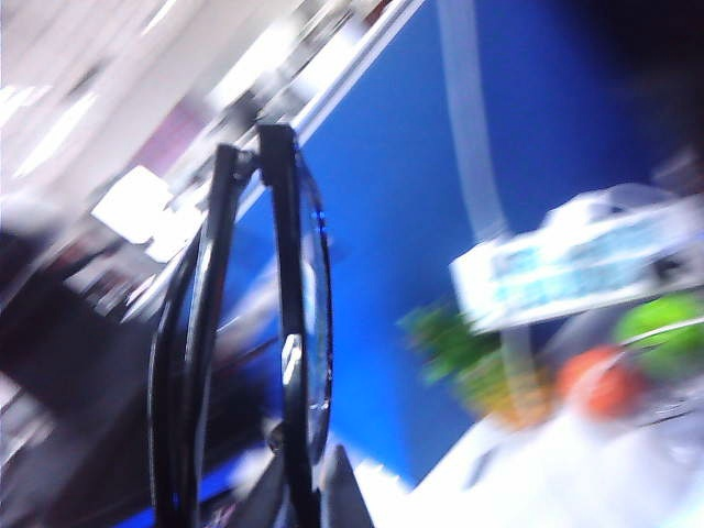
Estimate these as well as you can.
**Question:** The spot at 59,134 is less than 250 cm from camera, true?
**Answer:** no

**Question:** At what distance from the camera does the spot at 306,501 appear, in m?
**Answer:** around 0.084 m

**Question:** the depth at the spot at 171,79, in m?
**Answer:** around 4.465 m

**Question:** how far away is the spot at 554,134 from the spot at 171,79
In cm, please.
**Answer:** around 453.5 cm

